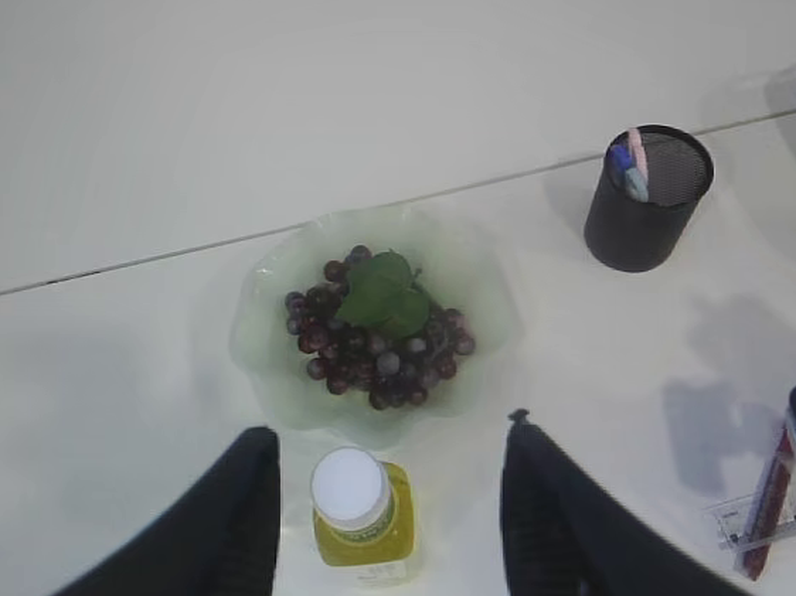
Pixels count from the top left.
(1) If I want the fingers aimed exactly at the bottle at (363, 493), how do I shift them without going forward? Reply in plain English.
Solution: To line the gripper up with the bottle at (363, 493), it should move 1.1 cm to the left and 15.0 cm down.
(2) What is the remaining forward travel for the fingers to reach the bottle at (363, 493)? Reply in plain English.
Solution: Along the tool axis, the bottle at (363, 493) sits beyond the tool tip by 19.4 cm.
